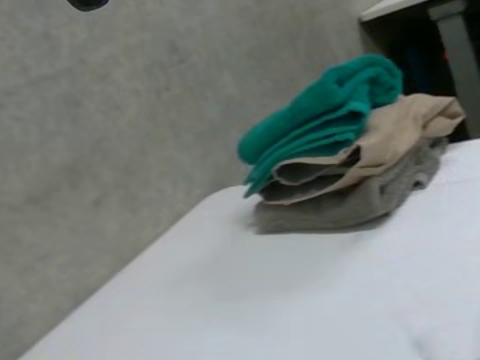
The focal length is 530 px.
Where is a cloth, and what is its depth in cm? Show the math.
Pixel: (416, 116)
Edges: (268, 202), (454, 99)
Apparent size = √((454 − 268)² + (202 − 99)²) = 213 px
Real size ≈ 27.0 cm
Distance from the camera = focal length × real size ÷ apparent size = 530 × 27.0 ÷ 213 = 67.2 cm
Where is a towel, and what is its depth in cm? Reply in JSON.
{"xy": [324, 119], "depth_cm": 60.4}
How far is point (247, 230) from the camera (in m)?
0.732
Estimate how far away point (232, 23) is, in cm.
115.0
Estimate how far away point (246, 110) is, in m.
1.131
